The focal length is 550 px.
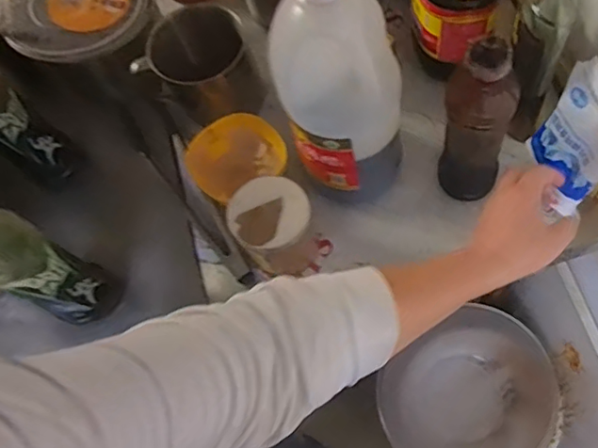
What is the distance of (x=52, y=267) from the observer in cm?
56.6

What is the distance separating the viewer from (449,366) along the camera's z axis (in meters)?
0.94

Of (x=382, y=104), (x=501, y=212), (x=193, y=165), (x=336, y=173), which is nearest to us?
(x=501, y=212)

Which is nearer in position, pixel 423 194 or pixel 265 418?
pixel 265 418

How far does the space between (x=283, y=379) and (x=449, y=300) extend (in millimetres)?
159

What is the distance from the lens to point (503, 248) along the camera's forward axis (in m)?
0.44

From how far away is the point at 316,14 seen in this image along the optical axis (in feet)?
1.52

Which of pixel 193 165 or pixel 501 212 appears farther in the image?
pixel 193 165

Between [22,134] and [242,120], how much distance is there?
23.4 cm

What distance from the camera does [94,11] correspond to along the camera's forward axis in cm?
72.6

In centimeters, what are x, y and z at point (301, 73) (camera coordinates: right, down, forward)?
(0.7, -12.8, 49.4)

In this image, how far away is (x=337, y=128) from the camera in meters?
0.53

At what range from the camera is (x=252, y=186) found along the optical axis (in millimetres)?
594

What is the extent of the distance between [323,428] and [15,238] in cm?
87.7

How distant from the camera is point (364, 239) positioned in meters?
0.65

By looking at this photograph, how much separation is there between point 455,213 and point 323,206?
15.6cm

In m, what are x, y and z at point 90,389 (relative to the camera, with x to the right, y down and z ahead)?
(-0.095, 0.078, 0.273)

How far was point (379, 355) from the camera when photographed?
1.312 feet

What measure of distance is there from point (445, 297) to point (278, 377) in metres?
0.16

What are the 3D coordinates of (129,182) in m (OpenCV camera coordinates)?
(-0.214, -0.051, 0.782)

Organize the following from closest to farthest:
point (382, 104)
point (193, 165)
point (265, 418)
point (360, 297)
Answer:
point (265, 418), point (360, 297), point (382, 104), point (193, 165)

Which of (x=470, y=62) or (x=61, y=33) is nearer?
(x=470, y=62)

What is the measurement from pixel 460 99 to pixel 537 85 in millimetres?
131
